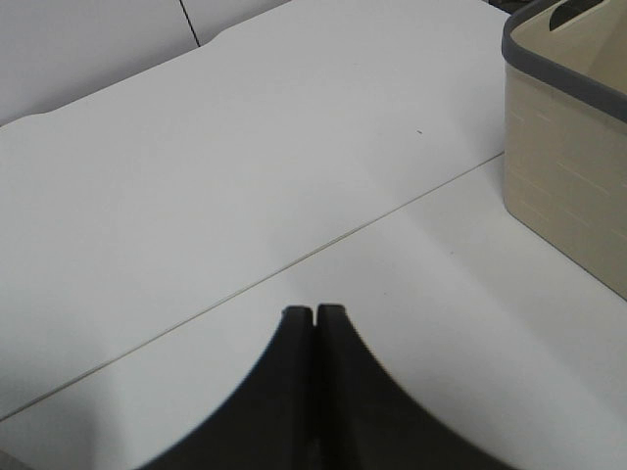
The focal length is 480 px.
farther from lens, the spot at pixel (272, 350) or the spot at pixel (88, 352): The spot at pixel (88, 352).
camera depth of the spot at pixel (495, 131): 63.4cm.
distance camera to the spot at pixel (551, 124): 40.8cm.
the spot at pixel (23, 413) camera distance: 50.9cm.
the spot at pixel (23, 413)–the spot at pixel (88, 352) distance: 8.4cm.
the spot at pixel (137, 17) depth: 90.4cm.
the spot at pixel (610, 164) distance to camera: 37.4cm.
